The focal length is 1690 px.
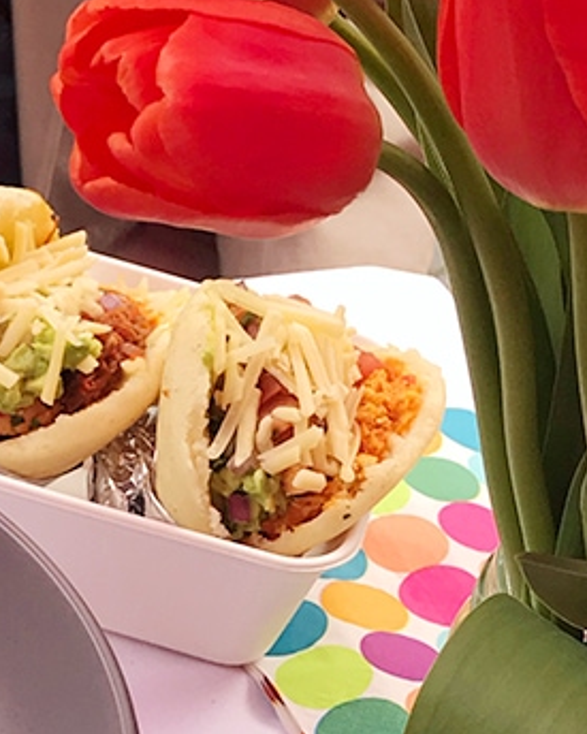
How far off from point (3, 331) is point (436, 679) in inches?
11.9

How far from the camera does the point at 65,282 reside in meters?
0.65

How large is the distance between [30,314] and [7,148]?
514 mm

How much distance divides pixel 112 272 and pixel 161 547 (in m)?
0.17

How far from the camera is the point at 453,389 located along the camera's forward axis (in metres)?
0.82

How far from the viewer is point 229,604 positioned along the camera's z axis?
615mm

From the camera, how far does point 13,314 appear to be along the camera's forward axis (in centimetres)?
63

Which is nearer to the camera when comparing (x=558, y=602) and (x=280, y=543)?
(x=558, y=602)

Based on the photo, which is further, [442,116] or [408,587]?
[408,587]

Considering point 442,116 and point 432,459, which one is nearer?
point 442,116

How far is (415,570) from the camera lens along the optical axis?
0.71 meters

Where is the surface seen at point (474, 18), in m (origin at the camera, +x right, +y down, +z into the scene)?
(0.03, -0.06, 0.28)

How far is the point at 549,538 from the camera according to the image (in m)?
0.42

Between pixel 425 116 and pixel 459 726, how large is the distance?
13 cm

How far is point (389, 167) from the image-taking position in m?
0.35

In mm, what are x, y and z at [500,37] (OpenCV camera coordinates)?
(34, -55, 281)

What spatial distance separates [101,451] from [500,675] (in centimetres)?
29

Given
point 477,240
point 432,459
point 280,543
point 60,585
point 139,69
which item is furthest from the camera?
point 432,459

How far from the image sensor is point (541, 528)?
0.41 m

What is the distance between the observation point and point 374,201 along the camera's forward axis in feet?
3.56

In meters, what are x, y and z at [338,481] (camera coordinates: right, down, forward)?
(0.02, 0.04, 0.62)

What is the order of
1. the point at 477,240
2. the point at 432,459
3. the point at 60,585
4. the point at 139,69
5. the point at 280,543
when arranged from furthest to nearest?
the point at 432,459 → the point at 280,543 → the point at 60,585 → the point at 477,240 → the point at 139,69

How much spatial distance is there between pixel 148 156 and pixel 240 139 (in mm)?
17
